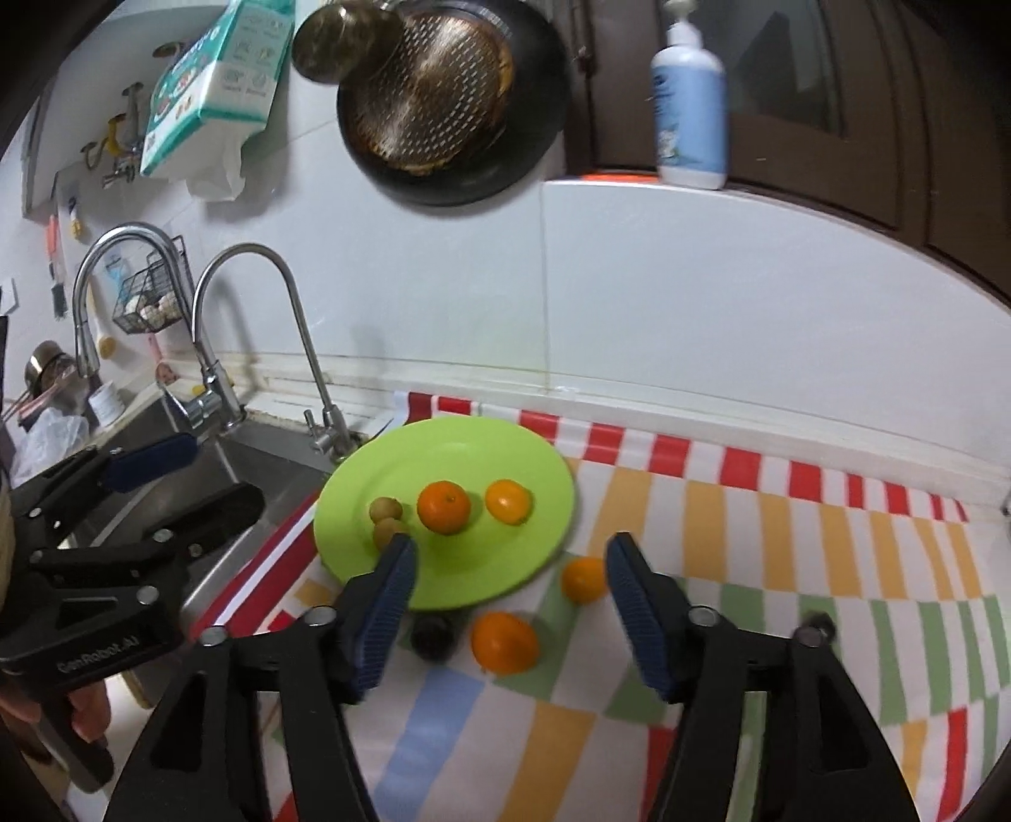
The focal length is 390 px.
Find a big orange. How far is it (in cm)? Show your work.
Pixel: (443, 503)
Edge pixels: (418, 499), (469, 516)
Apparent size = sqrt((469 - 418)^2 + (516 - 499)^2) = 54 px
Actual size: about 4.1 cm
Distance = focal length * actual size / apparent size = 390 * 4.1 / 54 = 29.6 cm
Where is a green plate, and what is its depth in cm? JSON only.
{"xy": [479, 563], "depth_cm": 26.6}
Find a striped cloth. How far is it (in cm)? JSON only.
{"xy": [766, 540], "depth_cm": 26.2}
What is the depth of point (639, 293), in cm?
30.1
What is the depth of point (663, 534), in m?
0.283
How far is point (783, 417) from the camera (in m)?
0.307
